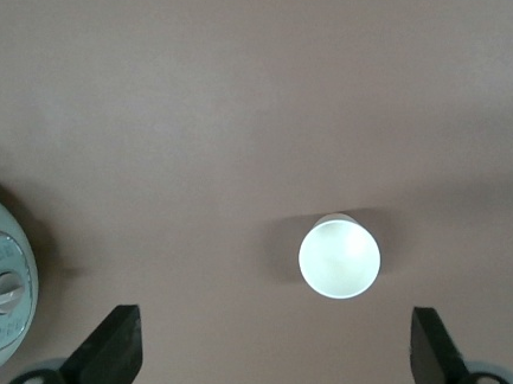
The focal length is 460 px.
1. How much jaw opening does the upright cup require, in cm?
7.8
